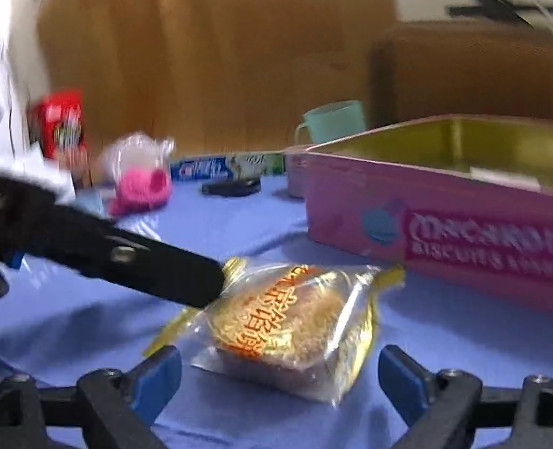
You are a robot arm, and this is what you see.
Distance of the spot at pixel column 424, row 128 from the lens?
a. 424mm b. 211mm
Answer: a. 424mm
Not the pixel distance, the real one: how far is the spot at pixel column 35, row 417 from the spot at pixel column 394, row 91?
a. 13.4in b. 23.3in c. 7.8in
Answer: b. 23.3in
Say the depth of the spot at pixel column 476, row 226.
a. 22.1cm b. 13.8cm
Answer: a. 22.1cm
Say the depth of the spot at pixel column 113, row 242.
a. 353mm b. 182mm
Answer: b. 182mm
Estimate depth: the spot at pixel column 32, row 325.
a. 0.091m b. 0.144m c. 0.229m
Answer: c. 0.229m
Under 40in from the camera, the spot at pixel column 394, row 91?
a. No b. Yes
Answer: b. Yes
